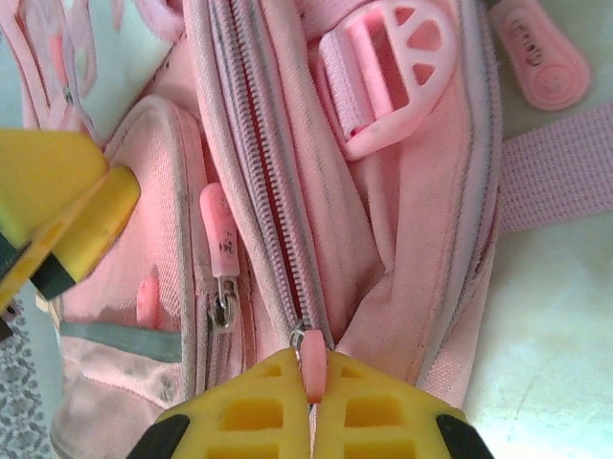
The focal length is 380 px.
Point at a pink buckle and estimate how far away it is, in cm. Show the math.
Position in the image: (388, 57)
Edges: (324, 99), (455, 39)
Apparent size = √((455 - 324)² + (99 - 39)²) = 144 px
True size ≈ 3.4 cm
Depth = focal length × true size / apparent size = 380 × 3.4 / 144 = 9.0 cm
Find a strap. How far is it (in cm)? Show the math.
Position in the image: (556, 179)
Edges: (548, 125), (568, 220)
Apparent size = √((568 - 548)² + (220 - 125)²) = 97 px
True size ≈ 2.5 cm
Depth = focal length × true size / apparent size = 380 × 2.5 / 97 = 9.8 cm
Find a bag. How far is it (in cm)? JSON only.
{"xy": [318, 177], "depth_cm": 10.0}
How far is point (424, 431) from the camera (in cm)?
6.0
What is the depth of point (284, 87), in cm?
9.9
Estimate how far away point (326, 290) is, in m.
0.10
